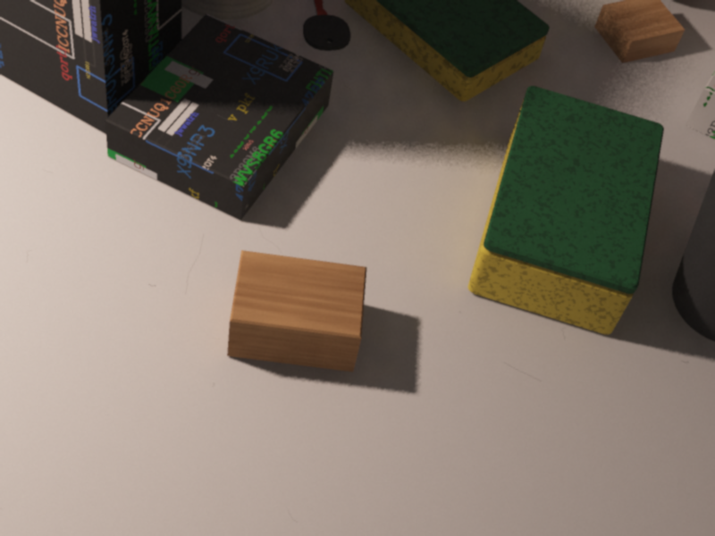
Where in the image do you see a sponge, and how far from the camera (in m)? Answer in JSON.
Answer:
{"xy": [570, 211], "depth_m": 0.516}

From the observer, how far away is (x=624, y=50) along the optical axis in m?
0.639

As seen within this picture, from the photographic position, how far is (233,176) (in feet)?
1.706

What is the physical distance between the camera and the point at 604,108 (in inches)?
22.07

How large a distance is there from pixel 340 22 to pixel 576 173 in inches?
6.96

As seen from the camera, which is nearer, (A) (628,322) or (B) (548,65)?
(A) (628,322)

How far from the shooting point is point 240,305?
47.5cm

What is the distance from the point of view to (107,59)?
521 mm

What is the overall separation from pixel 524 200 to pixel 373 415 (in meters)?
0.123

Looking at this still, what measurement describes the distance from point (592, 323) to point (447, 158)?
12.0 cm

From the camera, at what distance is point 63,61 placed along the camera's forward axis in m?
0.536

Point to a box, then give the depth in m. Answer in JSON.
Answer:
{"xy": [219, 115], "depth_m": 0.542}

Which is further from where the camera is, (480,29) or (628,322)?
(480,29)

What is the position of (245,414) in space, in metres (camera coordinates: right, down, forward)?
(-0.048, 0.063, 0.477)

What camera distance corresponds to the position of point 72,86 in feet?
1.793

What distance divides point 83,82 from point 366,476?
9.25 inches

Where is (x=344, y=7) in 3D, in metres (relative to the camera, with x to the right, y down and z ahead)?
(-0.007, -0.150, 0.642)

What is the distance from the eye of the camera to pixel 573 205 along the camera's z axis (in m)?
0.519

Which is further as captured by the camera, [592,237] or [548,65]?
[548,65]
